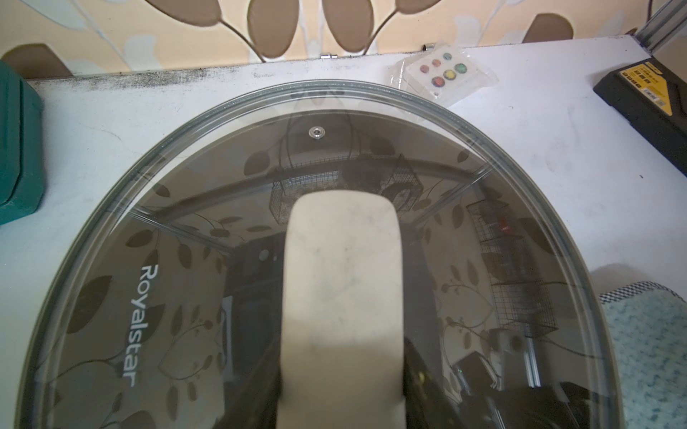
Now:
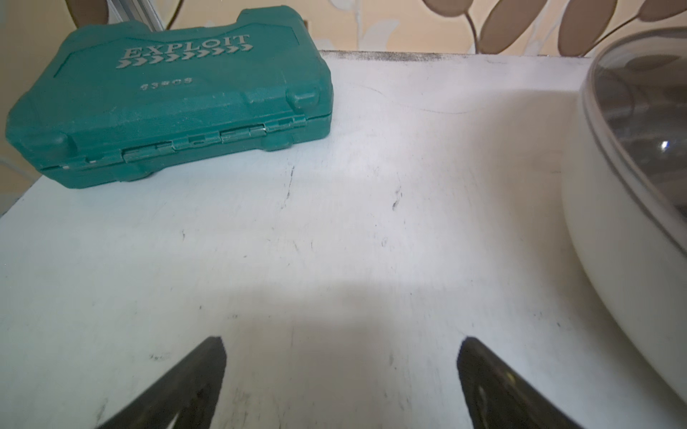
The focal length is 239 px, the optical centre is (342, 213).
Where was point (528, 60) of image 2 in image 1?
[297, 67]
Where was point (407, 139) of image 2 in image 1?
hidden
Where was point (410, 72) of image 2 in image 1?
[164, 102]
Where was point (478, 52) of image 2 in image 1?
[260, 55]
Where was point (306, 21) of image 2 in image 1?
[45, 46]
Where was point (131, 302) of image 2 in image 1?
out of view
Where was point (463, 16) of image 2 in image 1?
[220, 24]
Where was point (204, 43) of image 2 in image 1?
out of view
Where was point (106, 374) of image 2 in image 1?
out of view
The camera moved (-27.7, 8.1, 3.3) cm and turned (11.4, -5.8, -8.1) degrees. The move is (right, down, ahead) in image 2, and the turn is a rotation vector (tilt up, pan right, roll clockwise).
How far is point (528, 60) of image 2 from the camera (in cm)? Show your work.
In image 1: (297, 67)
Lens distortion: small, but non-square pixels can throw off triangulation
Depth: about 35.1 cm
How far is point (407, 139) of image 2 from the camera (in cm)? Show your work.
In image 1: hidden, so can't triangulate
Depth: about 24.8 cm
